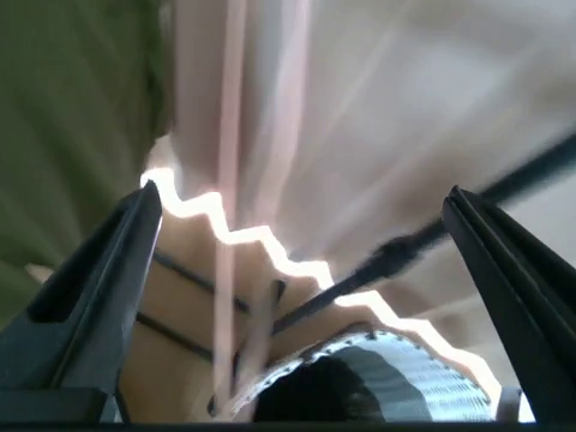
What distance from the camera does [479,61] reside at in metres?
0.485

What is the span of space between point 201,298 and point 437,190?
0.649 metres

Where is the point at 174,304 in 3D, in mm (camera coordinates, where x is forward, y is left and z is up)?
(1021, 299, -232)

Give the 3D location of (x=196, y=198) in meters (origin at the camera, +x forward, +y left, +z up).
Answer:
(1.104, 0.261, 0.049)

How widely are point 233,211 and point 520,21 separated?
2.705 ft

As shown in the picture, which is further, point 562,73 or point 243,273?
point 243,273

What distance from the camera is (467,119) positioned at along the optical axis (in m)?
0.577

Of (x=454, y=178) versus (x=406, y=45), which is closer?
(x=406, y=45)

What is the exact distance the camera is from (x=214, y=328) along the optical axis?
102.7cm

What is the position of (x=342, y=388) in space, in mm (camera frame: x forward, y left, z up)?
(950, -131, -416)

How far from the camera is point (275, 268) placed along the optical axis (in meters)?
1.126

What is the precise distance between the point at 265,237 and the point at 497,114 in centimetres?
71.0

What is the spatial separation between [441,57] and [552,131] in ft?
0.670

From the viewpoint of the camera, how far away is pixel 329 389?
953mm

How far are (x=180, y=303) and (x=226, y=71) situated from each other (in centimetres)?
63.4

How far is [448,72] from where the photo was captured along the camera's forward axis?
511 mm

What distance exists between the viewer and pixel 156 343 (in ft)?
3.219

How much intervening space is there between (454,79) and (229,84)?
13.85 inches

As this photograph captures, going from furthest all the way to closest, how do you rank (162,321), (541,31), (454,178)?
(162,321) > (454,178) > (541,31)

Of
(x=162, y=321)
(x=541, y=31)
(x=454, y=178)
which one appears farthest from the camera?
(x=162, y=321)

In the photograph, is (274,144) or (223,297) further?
(223,297)

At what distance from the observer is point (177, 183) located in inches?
42.03

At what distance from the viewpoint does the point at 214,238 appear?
3.602 feet
